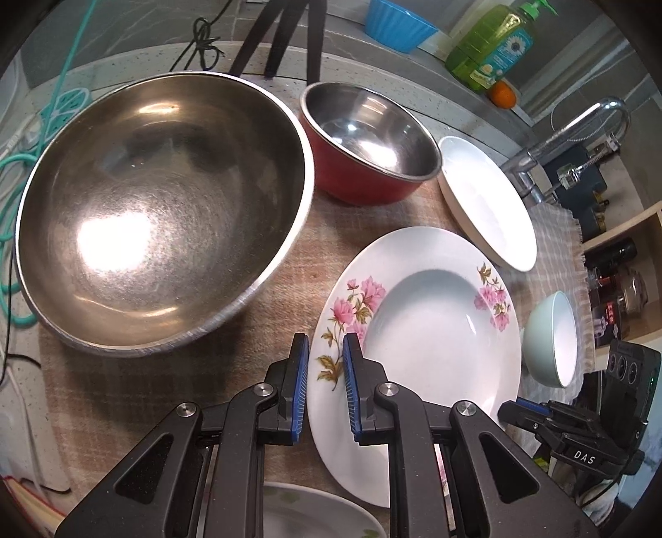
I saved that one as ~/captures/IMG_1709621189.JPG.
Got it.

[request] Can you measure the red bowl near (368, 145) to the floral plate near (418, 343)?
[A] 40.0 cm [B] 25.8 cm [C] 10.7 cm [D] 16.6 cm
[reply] D
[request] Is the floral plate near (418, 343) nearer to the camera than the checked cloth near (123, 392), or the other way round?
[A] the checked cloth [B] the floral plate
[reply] A
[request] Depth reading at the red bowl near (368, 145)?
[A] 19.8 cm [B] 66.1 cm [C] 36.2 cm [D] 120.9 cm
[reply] A
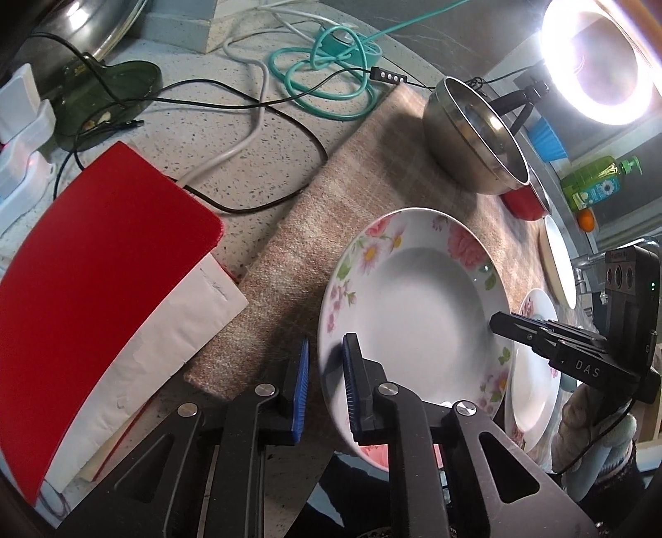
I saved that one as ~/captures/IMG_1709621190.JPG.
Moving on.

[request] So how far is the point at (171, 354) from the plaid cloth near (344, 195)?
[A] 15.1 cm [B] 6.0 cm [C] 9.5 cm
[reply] A
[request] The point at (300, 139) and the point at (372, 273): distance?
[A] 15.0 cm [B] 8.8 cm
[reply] A
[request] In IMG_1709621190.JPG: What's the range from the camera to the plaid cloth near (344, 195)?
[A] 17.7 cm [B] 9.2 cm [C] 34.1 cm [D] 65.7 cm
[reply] A
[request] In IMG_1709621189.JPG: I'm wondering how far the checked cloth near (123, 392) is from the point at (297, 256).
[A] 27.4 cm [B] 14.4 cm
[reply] B
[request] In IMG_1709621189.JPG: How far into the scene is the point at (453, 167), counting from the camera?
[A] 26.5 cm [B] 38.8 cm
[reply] A
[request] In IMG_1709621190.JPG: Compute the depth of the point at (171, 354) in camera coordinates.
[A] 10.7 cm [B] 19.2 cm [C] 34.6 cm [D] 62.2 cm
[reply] A
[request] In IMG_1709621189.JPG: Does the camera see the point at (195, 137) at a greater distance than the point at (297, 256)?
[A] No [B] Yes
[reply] A
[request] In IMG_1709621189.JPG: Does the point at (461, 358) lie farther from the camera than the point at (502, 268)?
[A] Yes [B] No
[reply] B
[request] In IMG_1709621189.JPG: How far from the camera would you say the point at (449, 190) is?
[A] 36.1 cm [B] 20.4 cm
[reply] B
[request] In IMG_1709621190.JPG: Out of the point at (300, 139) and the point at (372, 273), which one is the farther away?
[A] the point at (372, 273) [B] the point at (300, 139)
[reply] B
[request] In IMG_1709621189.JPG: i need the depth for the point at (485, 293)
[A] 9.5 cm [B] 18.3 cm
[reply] B
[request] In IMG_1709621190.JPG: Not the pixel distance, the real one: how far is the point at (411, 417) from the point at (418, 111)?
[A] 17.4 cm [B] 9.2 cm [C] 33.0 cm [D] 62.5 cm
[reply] C
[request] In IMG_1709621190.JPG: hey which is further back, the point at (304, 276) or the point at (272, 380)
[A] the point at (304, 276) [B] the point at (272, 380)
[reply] A
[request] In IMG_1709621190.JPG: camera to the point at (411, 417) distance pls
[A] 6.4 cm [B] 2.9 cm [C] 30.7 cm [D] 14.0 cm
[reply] A
